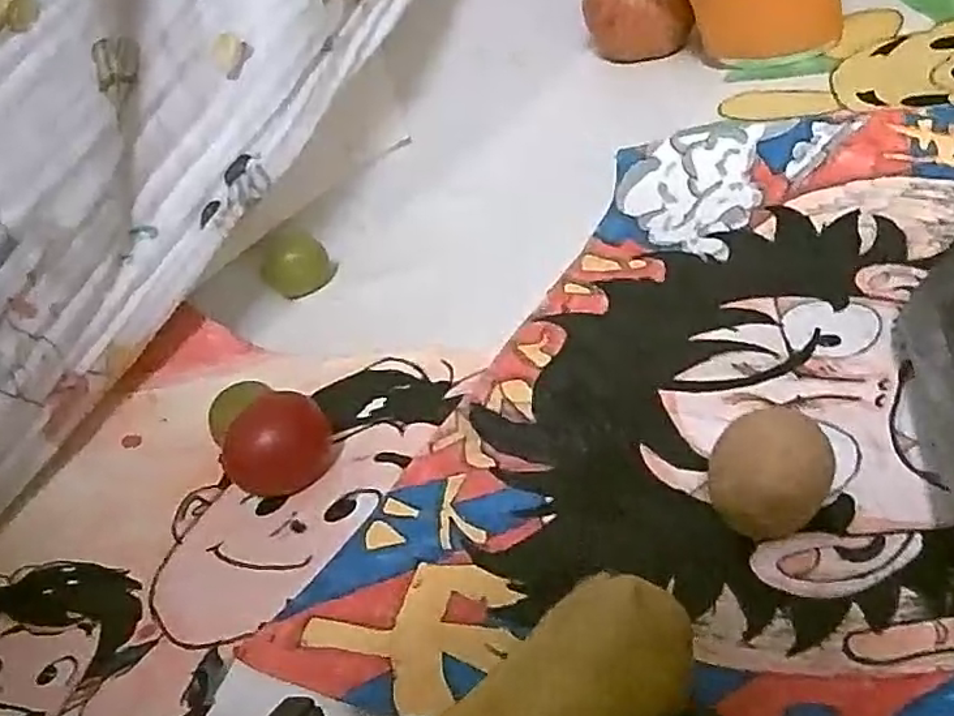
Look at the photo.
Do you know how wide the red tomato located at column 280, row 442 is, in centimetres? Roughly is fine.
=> roughly 3 centimetres
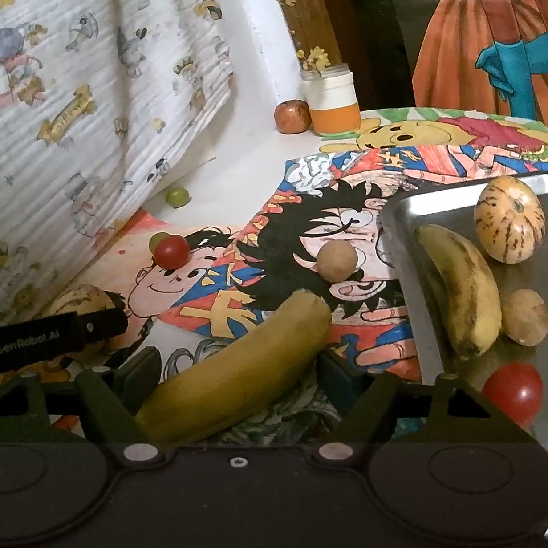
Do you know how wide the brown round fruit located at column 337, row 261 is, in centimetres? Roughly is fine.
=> roughly 3 centimetres
